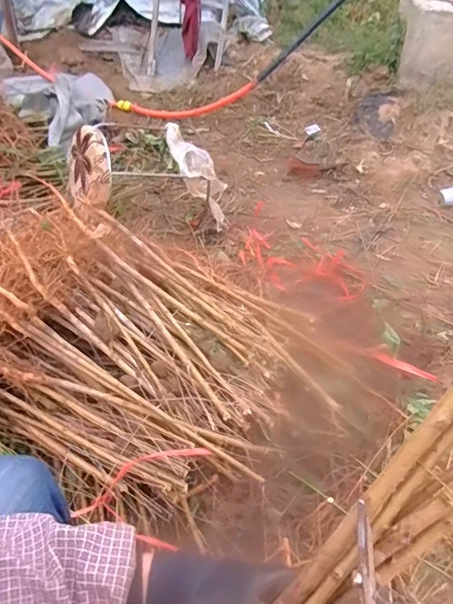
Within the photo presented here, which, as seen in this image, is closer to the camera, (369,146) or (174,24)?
(369,146)

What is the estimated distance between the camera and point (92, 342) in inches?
34.98

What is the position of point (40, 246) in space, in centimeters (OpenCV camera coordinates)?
(-39.9, -11.8, 95.4)

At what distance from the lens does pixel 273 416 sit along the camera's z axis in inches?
34.18

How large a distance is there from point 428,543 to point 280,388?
587mm

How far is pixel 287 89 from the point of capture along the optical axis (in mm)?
2213

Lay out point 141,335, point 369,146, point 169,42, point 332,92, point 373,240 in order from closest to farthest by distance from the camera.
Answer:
1. point 141,335
2. point 373,240
3. point 369,146
4. point 332,92
5. point 169,42

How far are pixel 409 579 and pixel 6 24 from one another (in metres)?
2.691

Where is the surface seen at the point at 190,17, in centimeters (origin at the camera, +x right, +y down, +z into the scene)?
(-18.4, -144.8, 226.7)

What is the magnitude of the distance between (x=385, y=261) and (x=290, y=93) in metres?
1.219

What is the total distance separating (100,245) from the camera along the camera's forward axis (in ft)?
3.279

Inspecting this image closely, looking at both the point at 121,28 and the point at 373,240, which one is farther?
the point at 121,28

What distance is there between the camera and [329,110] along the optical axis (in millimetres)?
2055

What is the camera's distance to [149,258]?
44.29 inches

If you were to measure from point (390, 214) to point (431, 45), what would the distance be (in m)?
0.767

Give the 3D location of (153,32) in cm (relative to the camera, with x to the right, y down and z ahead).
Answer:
(-38.3, -142.0, 234.7)

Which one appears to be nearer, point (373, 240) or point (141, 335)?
point (141, 335)

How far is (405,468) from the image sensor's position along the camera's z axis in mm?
322

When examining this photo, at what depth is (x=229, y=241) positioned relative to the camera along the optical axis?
1.434 m

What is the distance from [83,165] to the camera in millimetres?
1194

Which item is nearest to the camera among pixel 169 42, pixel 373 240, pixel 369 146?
pixel 373 240

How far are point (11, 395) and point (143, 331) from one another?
0.928ft

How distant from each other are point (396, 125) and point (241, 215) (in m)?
0.850
